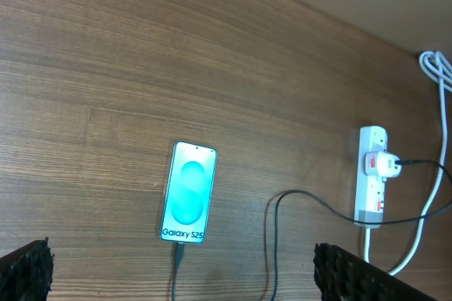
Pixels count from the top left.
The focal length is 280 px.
Query: The white adapter @ (x=377, y=167) would linger in the frame longest under a pan in which direction, left or right?
Result: right
Query: If the camera image were flipped horizontally, on which side of the white adapter @ (x=377, y=167) would the phone @ (x=193, y=160) appear, right or left?
Result: right
